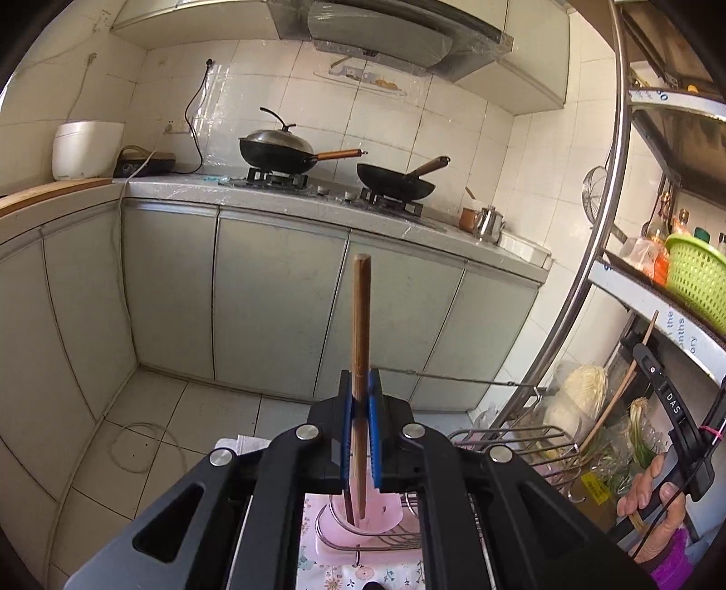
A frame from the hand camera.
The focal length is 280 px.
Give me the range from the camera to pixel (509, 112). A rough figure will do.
I'd say 1077mm.
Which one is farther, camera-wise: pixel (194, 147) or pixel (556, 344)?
Pixel (194, 147), by depth.
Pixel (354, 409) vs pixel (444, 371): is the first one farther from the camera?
nope
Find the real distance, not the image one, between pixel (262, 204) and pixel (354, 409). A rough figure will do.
723mm
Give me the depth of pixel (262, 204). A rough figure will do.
694mm, roughly.
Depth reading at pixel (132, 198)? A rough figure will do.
607mm.
